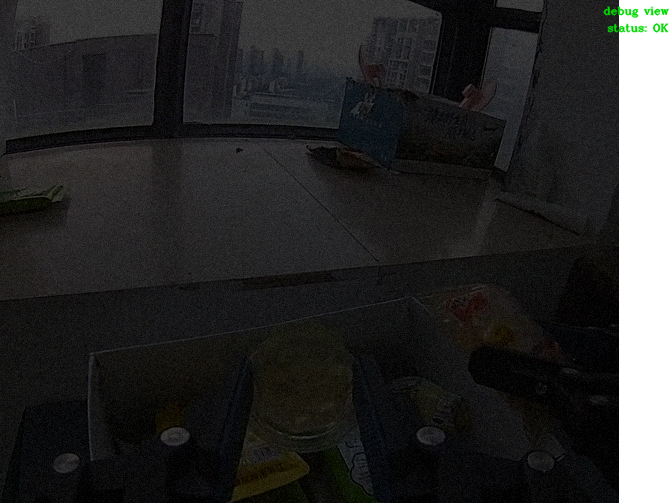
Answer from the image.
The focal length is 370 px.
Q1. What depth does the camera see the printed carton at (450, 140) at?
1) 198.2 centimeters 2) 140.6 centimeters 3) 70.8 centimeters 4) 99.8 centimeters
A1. 3)

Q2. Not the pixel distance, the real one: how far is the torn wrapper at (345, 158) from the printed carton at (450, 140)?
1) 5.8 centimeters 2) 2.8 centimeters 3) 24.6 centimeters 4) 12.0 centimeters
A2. 3)

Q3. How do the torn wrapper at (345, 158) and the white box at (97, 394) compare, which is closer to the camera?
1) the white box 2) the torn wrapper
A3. 1)

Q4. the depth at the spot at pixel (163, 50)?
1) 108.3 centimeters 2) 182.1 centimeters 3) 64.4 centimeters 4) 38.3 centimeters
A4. 3)

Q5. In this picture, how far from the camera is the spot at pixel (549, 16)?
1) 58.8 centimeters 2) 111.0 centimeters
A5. 1)

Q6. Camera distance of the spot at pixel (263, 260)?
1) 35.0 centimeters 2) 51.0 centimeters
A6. 1)

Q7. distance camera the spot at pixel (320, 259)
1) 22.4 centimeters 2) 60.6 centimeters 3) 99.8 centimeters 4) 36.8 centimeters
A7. 4)

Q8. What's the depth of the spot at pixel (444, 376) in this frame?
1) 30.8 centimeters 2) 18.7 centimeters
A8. 1)

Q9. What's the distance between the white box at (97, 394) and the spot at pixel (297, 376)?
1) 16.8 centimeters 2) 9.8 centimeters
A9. 1)

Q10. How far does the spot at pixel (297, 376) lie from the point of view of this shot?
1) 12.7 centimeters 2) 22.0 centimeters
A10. 1)

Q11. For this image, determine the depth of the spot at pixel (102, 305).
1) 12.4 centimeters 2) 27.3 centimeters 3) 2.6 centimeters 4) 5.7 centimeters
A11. 2)

